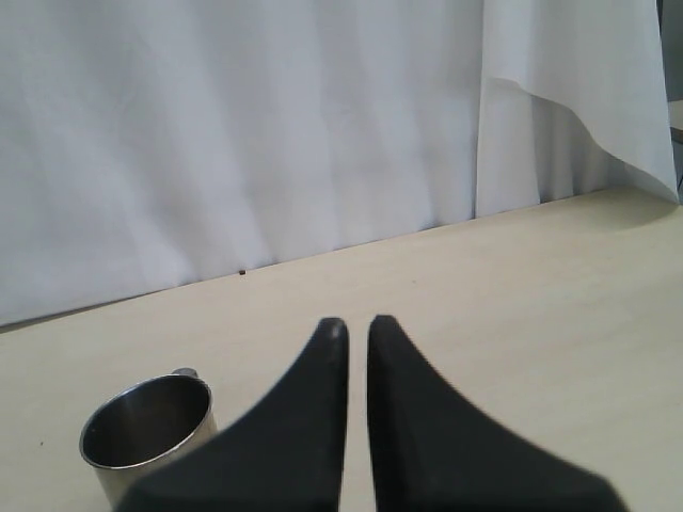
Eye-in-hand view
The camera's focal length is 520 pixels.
depth gap the spot at x=518, y=383 vs the mug at x=151, y=428 ... 0.060m
the spot at x=255, y=112 depth ... 0.644m
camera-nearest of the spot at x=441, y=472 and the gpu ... not in view
